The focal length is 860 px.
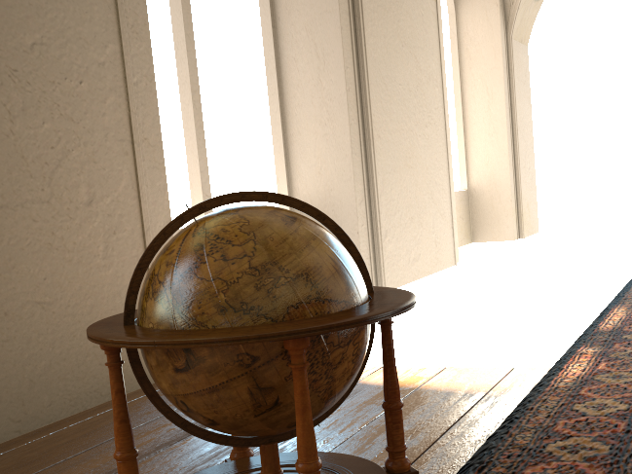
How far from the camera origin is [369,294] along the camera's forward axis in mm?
3505

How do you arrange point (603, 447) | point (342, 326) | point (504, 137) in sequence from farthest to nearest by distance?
point (504, 137) → point (603, 447) → point (342, 326)

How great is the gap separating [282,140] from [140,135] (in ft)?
13.7

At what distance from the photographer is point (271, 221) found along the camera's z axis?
126 inches

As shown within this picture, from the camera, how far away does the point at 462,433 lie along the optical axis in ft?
15.6

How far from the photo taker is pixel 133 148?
22.7 feet

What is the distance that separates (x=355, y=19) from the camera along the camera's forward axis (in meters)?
11.1

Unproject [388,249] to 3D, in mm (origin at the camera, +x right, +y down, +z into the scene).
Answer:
(960, 169, 11467)

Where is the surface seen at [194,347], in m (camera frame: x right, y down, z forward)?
(-0.42, 0.39, 3.01)

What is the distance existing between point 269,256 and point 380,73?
8829 millimetres

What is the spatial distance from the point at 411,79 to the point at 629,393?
26.8 ft

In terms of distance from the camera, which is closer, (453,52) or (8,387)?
(8,387)

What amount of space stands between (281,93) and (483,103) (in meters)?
7.89

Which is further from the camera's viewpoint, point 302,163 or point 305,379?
point 302,163

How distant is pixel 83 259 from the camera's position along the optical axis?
6320 millimetres

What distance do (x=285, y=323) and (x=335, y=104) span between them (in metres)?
8.17

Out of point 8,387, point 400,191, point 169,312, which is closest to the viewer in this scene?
point 169,312

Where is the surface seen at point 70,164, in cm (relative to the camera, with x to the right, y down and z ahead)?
(-173, -50, 628)

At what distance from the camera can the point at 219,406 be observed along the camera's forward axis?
10.1 feet

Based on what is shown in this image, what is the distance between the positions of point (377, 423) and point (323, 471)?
4.99ft

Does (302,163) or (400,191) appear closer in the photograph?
(302,163)

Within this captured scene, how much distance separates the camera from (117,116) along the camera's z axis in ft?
22.2

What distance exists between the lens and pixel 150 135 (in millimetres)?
7259
